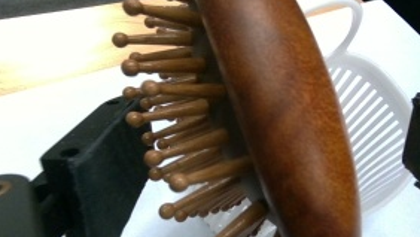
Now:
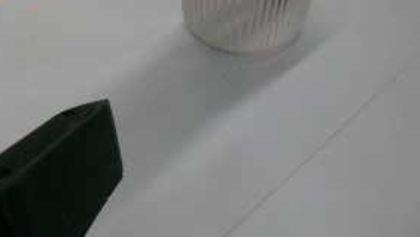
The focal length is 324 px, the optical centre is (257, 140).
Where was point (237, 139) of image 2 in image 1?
out of view
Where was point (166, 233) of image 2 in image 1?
out of view
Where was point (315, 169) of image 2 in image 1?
out of view
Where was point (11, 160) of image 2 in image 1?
on the gripper
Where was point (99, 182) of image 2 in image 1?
on the gripper
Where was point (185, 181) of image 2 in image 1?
out of view
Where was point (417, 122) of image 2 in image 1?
out of view
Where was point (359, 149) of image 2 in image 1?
out of view
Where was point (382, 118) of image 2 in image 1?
out of view
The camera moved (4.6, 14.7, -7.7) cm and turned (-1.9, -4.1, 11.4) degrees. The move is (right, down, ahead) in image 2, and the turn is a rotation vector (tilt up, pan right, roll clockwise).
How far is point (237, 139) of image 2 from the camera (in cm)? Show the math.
In image 1: out of view, so can't triangulate
Estimated depth ≈ 24.7 cm
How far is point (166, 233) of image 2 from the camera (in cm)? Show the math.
In image 1: out of view, so can't triangulate
Estimated depth ≈ 19.8 cm
